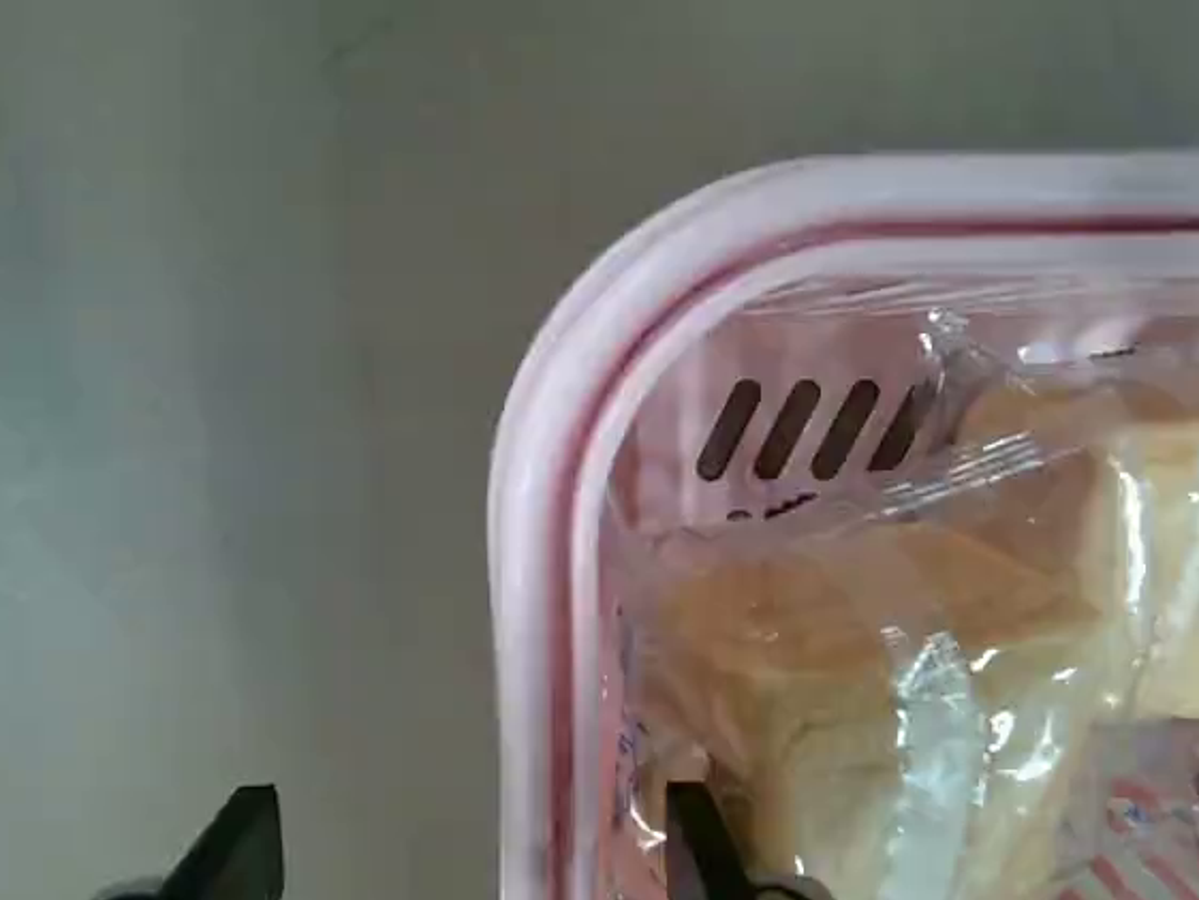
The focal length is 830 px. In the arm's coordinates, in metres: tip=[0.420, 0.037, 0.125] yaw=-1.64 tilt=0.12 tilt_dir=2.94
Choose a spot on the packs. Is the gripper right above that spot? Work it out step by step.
Packs: at (864, 644)
Spot straight below the gripper: (504, 601)
Gap right in the picture ≈ 0.066 m
Gap up in the picture ≈ 0.035 m (measured in the arm's xy plane; from this camera angle, the point appears below the landing spot)
Picture right, in the arm's axes = (cos(yaw), sin(yaw)) = (cos(-1.64), sin(-1.64)) = (-0.069, -0.998)
Picture up, in the arm's axes = (-sin(yaw), cos(yaw)) = (0.998, -0.069)
Move = gap right * picture right + gap up * picture up = 0.066 * (-0.069, -0.998) + 0.035 * (0.998, -0.069) = (0.030, -0.068) m
New position = tip + move = (0.420, 0.037) + (0.030, -0.068) = (0.450, -0.031) m
Length of the move = sqrt(0.030^2 + (-0.068)^2) = 0.074 m
Lined up (within 0.02 m)? 0.074 >= 0.02, so no
